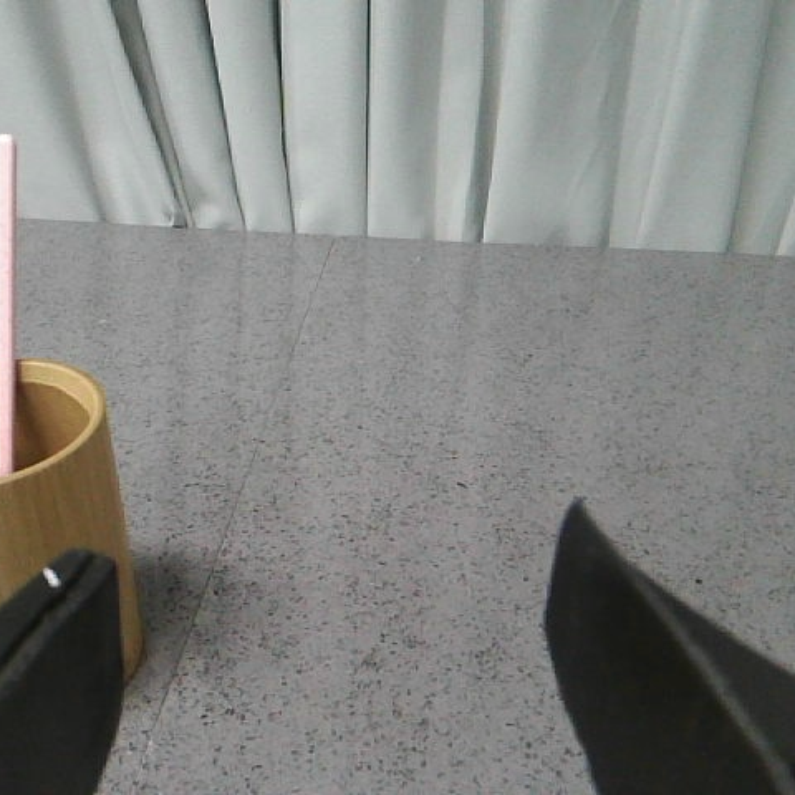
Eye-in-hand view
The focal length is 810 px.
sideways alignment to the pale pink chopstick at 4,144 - 11.3cm to the left
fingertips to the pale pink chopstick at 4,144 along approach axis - 20.0cm
